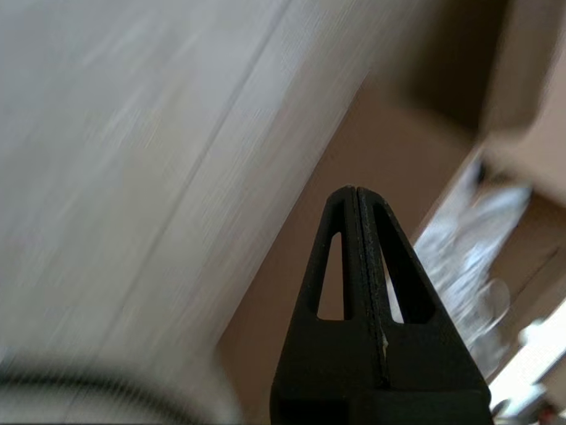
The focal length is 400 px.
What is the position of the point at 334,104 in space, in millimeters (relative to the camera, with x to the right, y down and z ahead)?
(41, -87, 324)

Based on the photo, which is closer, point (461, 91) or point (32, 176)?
point (32, 176)

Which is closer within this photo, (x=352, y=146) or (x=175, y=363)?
(x=352, y=146)

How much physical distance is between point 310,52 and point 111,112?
13.9 cm

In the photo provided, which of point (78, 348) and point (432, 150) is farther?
point (78, 348)

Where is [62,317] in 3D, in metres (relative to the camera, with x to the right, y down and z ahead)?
(-0.170, 0.081, 0.326)

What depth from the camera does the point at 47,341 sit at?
13.10 inches

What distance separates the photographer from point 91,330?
345mm

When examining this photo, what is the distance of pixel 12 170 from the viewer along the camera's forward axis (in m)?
0.253

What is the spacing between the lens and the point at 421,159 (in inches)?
10.39

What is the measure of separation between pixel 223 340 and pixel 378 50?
311 mm

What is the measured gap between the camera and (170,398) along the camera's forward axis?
1.449ft

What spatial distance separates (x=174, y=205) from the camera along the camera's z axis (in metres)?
0.314

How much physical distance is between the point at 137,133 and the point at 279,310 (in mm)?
188

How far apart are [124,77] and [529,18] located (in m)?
0.241

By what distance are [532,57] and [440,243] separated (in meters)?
0.196

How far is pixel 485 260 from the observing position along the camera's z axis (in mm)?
418

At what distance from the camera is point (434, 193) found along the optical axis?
25.0cm

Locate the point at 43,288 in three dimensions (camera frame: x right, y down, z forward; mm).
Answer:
(-172, 55, 305)

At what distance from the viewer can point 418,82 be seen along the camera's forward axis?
1.142 ft

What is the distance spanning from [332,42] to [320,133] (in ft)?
0.235

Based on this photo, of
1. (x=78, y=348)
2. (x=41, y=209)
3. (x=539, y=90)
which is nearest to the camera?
(x=539, y=90)

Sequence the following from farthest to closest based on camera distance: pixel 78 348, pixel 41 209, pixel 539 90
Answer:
pixel 78 348 → pixel 41 209 → pixel 539 90
